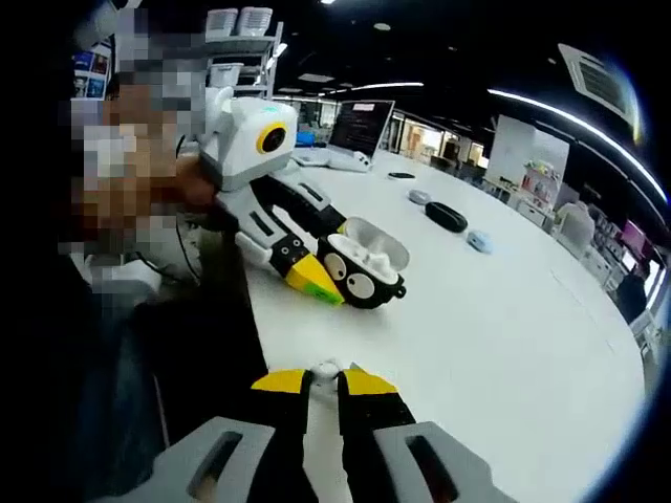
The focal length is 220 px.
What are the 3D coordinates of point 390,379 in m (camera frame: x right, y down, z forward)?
(0.042, 0.077, 0.130)

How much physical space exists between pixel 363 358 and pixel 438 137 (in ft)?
20.104

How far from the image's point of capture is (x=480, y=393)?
0.117 m

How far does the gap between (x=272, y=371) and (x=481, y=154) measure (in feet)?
19.091

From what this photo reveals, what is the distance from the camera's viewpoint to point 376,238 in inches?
6.65

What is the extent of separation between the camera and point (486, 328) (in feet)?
0.564

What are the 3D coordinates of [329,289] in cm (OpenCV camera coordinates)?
(0.2, 1.9, 17.0)

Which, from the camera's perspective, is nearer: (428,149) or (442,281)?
(442,281)

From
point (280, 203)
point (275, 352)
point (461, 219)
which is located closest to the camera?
point (275, 352)

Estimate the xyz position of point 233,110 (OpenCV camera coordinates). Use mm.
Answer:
(-66, -109, 118)

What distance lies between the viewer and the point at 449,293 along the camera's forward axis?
21.0 centimetres

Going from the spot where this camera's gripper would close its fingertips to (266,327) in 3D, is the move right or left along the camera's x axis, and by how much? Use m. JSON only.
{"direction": "left", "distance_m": 0.056}

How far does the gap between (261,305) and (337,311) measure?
61 mm

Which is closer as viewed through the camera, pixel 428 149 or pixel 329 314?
pixel 329 314

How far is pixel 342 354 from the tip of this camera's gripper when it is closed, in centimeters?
1.8

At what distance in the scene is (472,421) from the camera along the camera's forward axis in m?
0.099

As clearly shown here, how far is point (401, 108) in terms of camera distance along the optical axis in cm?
438.5

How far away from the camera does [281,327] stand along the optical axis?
0.157m

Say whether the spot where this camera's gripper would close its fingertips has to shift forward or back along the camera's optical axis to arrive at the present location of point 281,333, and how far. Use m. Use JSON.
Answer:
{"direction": "forward", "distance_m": 0.025}

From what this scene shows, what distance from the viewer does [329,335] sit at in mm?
156

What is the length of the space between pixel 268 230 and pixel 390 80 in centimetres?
567.4

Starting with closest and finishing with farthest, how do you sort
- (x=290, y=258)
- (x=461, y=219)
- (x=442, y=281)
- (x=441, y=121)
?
1. (x=290, y=258)
2. (x=442, y=281)
3. (x=461, y=219)
4. (x=441, y=121)

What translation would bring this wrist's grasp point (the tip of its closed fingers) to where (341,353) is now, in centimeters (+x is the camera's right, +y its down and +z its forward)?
(-0.2, 0.6, 1.7)

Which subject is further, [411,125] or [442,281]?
[411,125]

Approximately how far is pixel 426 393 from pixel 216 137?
0.235m

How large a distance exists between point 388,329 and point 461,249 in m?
0.221

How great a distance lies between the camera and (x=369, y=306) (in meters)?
0.169
